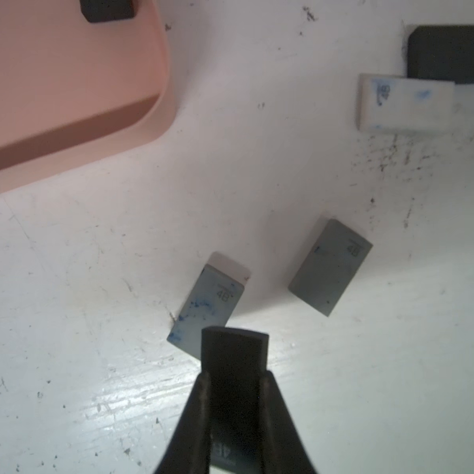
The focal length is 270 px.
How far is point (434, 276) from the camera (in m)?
0.152
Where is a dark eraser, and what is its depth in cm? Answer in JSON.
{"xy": [459, 53], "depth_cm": 13.7}
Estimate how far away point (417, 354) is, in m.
0.155
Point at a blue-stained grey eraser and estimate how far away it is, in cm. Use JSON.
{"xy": [217, 292], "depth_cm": 14.6}
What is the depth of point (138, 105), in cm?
14.6
